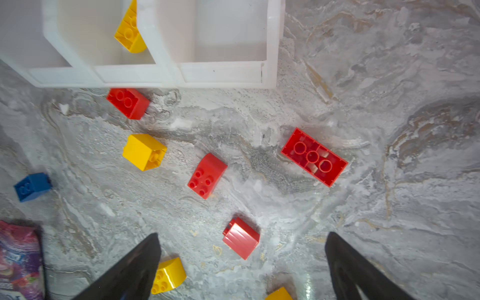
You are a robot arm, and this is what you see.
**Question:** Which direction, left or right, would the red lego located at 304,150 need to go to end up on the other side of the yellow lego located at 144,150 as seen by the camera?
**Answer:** Left

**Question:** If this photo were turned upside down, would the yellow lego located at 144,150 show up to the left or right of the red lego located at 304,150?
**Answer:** Right

